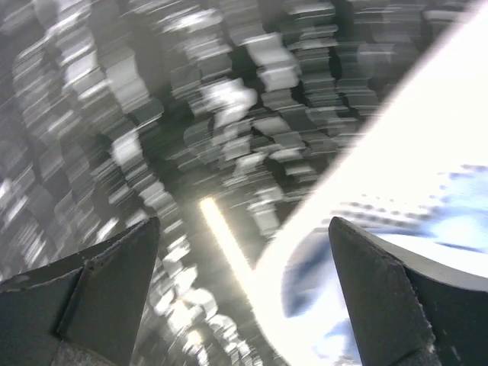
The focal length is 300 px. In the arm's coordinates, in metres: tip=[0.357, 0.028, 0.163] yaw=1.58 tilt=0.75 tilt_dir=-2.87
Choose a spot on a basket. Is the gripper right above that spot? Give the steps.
Basket: pixel (268, 293)
Where the gripper would land: (281, 183)
Error right in the image ~ 0.000 m
Error up in the image ~ -0.075 m
Image right, in the arm's axes = (cos(yaw), sin(yaw)) = (cos(1.58), sin(1.58)) = (-0.009, 1.000)
Image up, in the arm's axes = (-sin(yaw), cos(yaw)) = (-1.000, -0.009)
Move = error right * image right + error up * image up = 0.000 * (-0.009, 1.000) + (-0.075) * (-1.000, -0.009) = (0.075, 0.001) m
New position = tip + move = (0.357, 0.028) + (0.075, 0.001) = (0.432, 0.029) m
Length of the move = sqrt(0.075**2 + 0.001**2) = 0.075 m
Lined up (within 0.02 m)? 0.075 >= 0.02, so no
